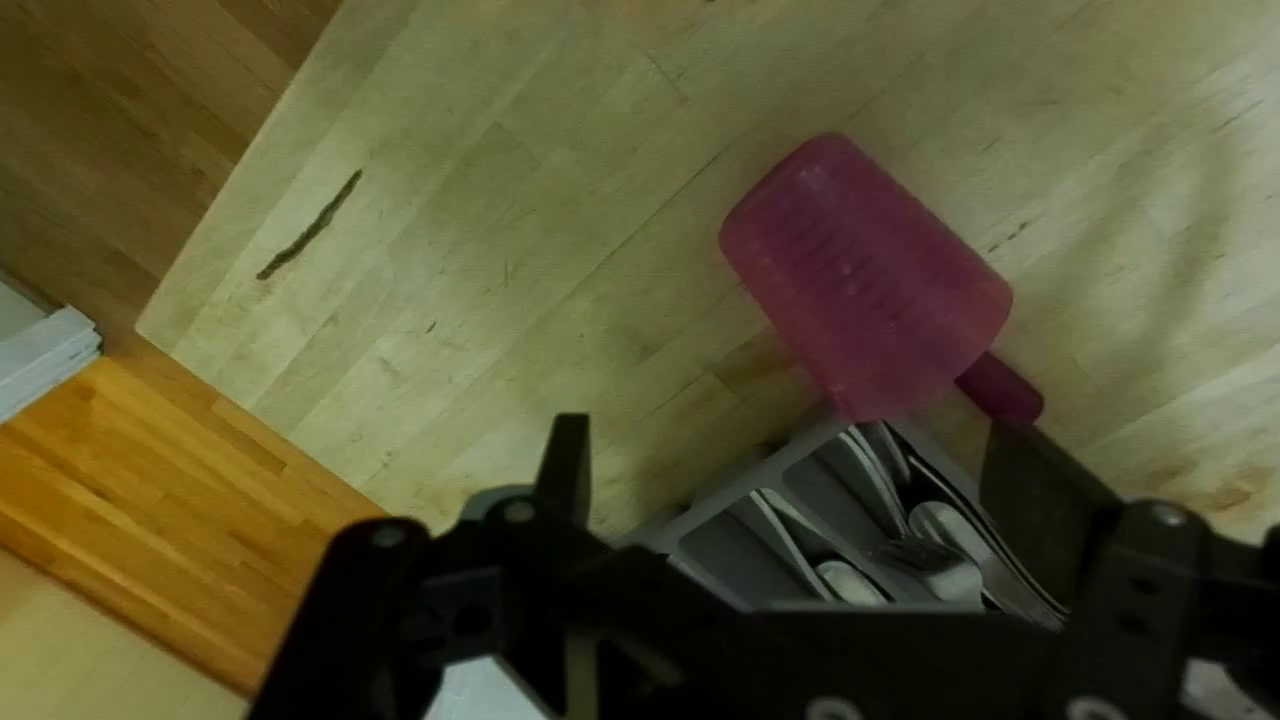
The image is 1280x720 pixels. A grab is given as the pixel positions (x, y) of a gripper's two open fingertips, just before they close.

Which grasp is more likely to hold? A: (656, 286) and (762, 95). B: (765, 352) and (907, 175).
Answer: B

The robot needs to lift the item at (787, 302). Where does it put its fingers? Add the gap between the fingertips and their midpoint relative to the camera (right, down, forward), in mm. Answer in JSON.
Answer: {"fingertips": [[761, 348], [963, 208]], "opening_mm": 83, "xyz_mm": [72, -28, 255]}

